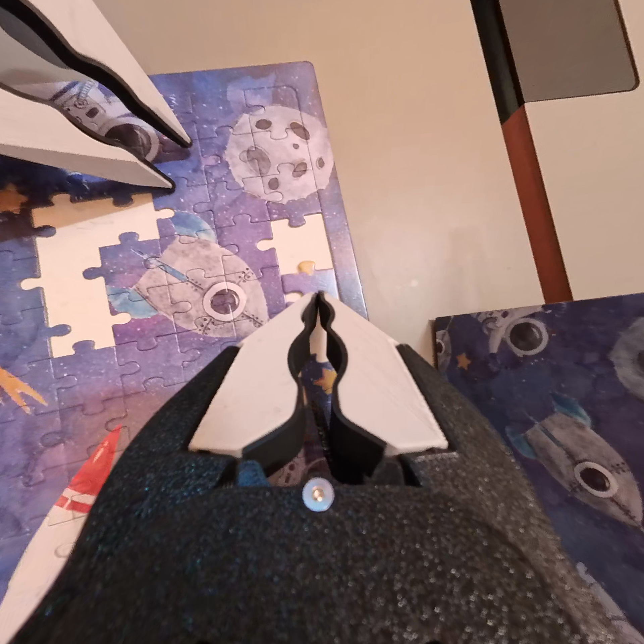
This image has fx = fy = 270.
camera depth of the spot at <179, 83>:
159 mm.
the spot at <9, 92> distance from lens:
96 mm.
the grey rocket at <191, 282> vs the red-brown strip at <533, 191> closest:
The grey rocket.
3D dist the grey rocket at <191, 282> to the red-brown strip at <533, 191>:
226 mm.
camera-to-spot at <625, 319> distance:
89 mm.
